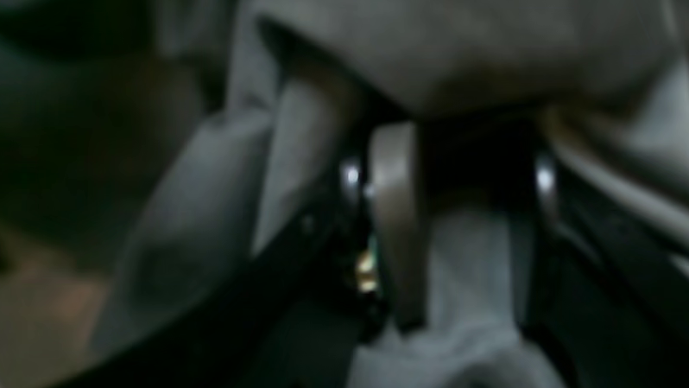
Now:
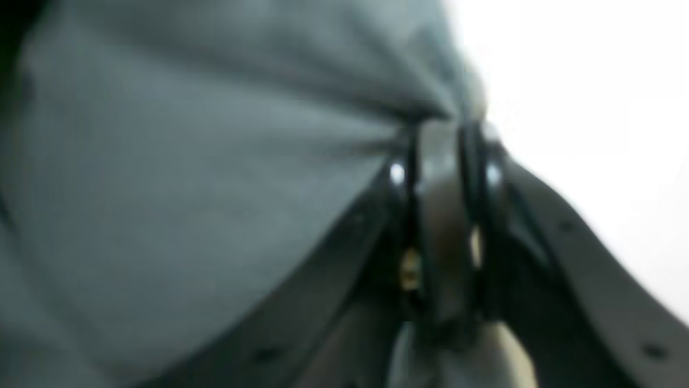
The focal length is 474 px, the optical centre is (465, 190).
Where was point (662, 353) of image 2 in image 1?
on the gripper
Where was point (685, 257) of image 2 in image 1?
out of view
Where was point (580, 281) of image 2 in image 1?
on the gripper
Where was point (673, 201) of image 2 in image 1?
out of view
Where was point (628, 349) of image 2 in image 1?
on the gripper
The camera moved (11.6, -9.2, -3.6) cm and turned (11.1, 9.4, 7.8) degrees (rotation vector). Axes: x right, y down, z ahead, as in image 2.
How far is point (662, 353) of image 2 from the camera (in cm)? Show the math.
Match in image 1: it moves with the camera, so can't triangulate
Estimated depth ~ 5.7 cm
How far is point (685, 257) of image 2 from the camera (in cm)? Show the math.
Match in image 1: out of view, so can't triangulate
Estimated depth ~ 16.1 cm
